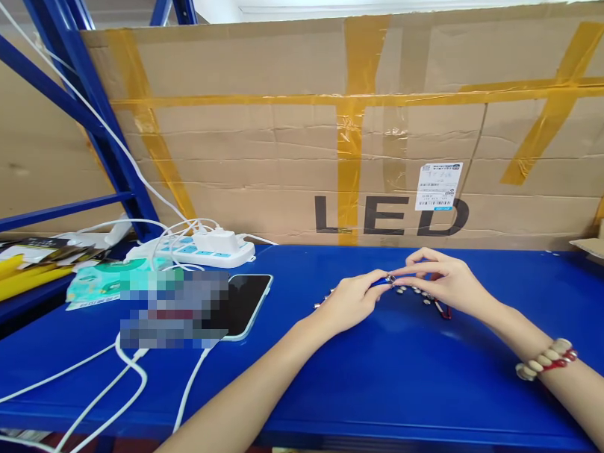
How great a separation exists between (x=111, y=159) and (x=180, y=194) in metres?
0.143

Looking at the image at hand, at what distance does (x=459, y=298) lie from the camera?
250mm

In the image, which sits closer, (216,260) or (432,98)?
(432,98)

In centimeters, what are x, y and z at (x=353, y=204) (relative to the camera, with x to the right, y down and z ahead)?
(11.4, -6.3, 50.4)

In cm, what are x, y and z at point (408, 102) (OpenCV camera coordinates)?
(18.1, -28.0, 37.2)

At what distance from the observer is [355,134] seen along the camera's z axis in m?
0.414

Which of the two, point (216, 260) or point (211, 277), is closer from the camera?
point (211, 277)

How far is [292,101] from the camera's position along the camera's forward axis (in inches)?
16.13

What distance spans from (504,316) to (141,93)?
694 millimetres

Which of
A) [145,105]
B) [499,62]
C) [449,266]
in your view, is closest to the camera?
[449,266]

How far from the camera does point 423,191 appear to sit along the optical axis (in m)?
0.454

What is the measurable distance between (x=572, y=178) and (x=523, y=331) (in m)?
0.427

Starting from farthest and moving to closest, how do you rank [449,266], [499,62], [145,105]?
[145,105], [499,62], [449,266]

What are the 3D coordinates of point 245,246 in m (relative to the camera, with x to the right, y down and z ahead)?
(-0.119, 0.057, 0.528)

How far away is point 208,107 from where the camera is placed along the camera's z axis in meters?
0.440

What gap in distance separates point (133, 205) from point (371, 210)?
528mm

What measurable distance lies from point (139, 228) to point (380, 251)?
1.908 feet

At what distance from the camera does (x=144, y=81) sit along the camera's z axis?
0.438 meters

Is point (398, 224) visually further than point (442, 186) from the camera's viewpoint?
Yes

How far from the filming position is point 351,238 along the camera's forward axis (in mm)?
551

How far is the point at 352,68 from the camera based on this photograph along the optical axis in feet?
1.232

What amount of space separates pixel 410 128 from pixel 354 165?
12.8cm

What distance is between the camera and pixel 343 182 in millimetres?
478
